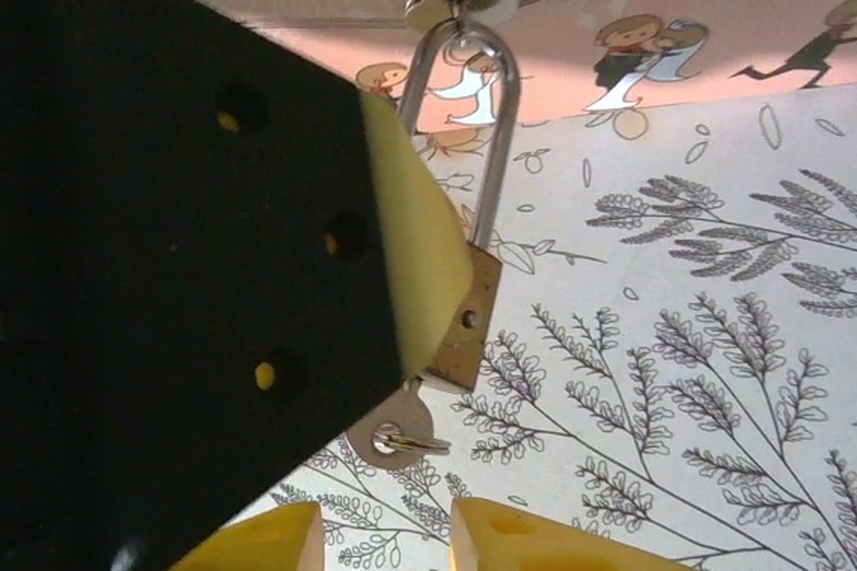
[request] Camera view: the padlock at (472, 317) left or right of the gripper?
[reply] Right
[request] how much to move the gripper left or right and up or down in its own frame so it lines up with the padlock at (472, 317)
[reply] 16 millimeters right, 24 millimeters up
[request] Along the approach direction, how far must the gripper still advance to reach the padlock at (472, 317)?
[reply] About 27 millimeters
